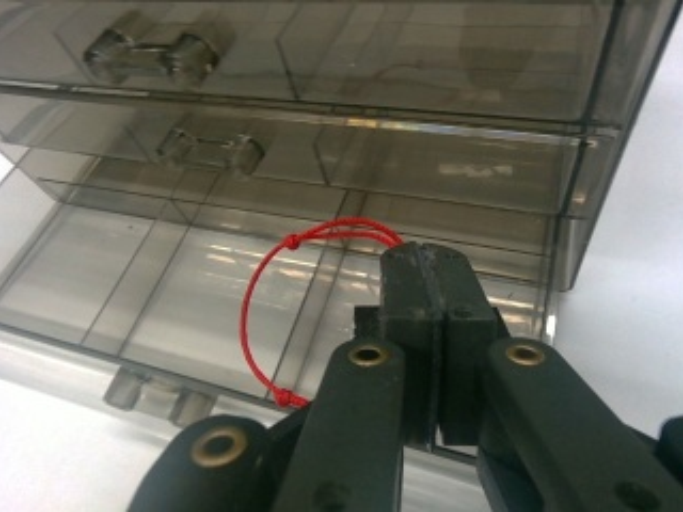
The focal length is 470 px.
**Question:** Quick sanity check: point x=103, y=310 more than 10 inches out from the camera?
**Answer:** No.

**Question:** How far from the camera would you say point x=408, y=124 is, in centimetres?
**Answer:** 11.9 centimetres.

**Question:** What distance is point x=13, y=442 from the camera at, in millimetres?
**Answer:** 170 millimetres.

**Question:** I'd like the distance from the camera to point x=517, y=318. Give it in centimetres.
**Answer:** 15.3 centimetres.

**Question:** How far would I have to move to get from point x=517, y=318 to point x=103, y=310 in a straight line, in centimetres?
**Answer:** 16.0 centimetres.

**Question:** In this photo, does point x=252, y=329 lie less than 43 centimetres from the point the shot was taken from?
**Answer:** Yes.

